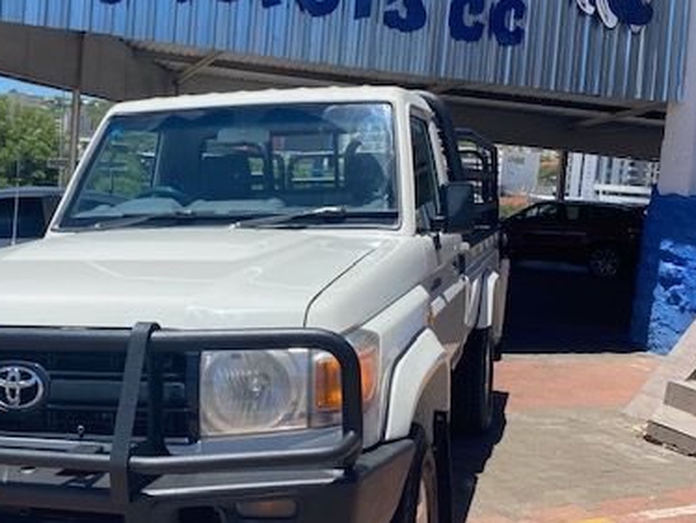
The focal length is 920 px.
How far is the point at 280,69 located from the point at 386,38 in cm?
365

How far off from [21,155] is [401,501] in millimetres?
3009

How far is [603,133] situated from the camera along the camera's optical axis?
20.1m

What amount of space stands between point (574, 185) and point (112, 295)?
3978cm

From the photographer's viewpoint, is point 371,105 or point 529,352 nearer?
point 371,105

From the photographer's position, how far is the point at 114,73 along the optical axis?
13751mm

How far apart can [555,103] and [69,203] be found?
1261cm

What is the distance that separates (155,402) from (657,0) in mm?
10299

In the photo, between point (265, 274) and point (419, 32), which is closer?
point (265, 274)

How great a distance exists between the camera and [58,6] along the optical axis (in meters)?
8.81

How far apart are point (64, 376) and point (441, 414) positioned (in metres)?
1.59

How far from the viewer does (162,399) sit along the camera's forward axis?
7.69ft

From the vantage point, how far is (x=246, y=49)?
9600 millimetres

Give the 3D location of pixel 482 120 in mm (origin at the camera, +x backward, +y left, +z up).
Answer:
(-18931, -2705, 2858)

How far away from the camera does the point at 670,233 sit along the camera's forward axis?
422 inches

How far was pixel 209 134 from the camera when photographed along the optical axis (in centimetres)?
413

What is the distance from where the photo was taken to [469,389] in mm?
5986

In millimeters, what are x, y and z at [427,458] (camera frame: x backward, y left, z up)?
(-3029, -254, -642)

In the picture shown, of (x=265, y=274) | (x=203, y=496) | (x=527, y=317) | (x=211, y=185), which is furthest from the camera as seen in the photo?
(x=527, y=317)

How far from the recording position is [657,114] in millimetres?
15892

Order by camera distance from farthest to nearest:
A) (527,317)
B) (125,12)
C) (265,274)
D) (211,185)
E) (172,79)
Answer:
1. (172,79)
2. (527,317)
3. (125,12)
4. (211,185)
5. (265,274)

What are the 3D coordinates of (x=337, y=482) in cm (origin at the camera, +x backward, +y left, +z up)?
(-232, 3, -56)

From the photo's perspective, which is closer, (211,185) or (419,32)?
(211,185)
